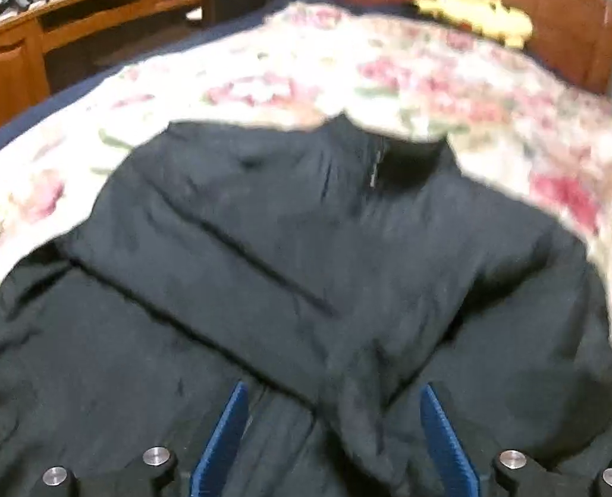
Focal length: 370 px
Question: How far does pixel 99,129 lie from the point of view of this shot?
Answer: 49.2 cm.

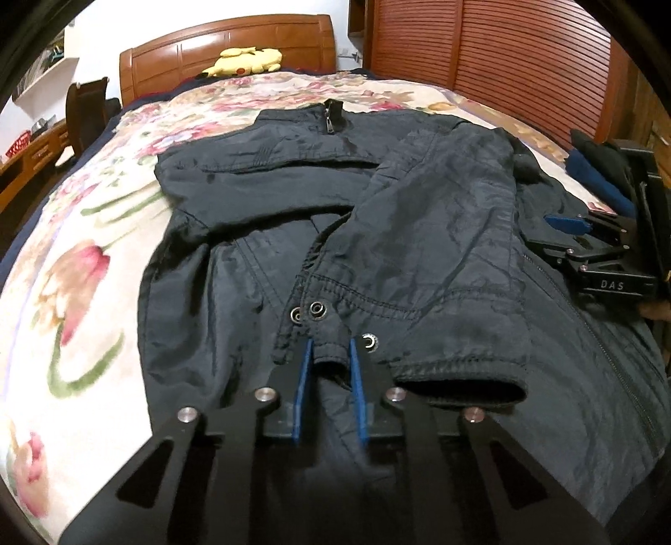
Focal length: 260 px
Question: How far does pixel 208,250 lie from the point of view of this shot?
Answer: 16.7 cm.

